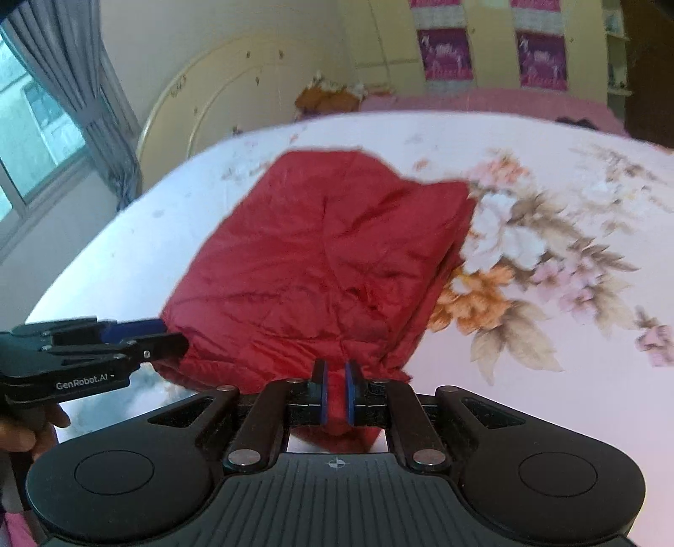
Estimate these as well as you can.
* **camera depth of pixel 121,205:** 0.949 m
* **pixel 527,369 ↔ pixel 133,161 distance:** 1.271 m
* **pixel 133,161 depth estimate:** 0.916 m
